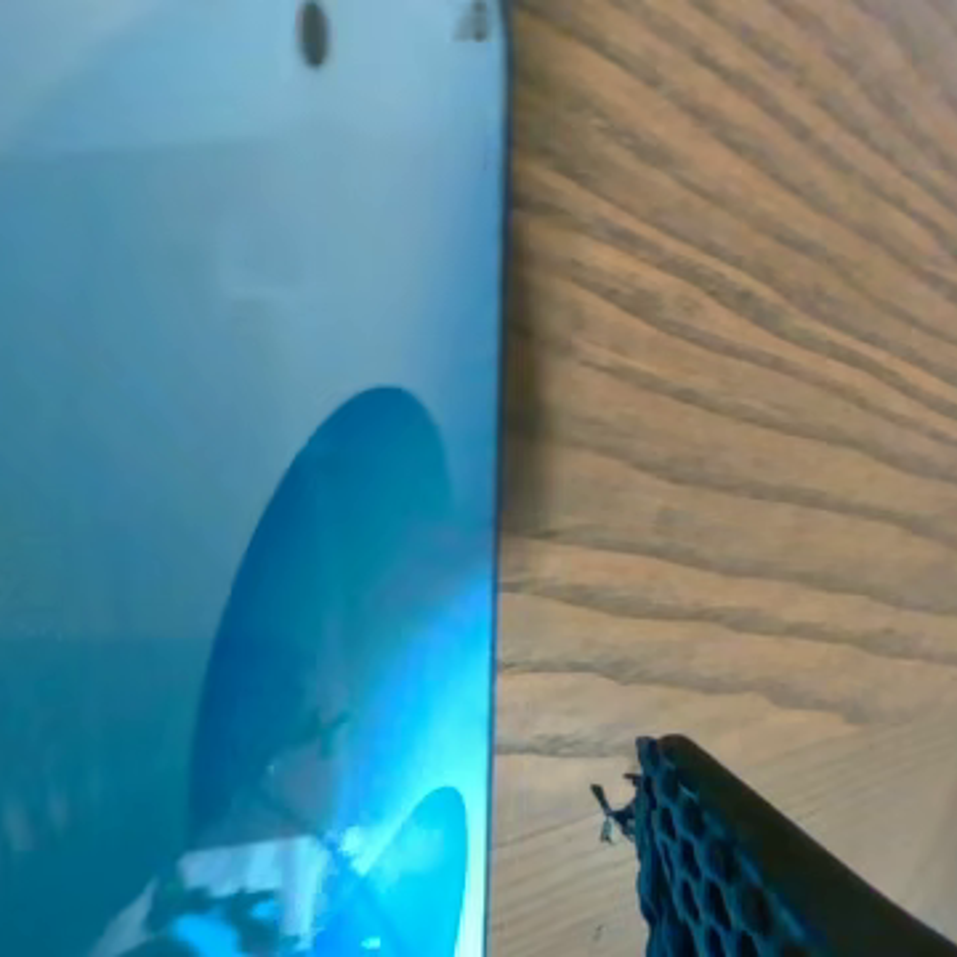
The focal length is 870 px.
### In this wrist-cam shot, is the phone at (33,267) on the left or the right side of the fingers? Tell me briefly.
Left, no doubt.

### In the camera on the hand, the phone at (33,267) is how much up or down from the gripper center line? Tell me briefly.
Roughly 57 millimetres up.

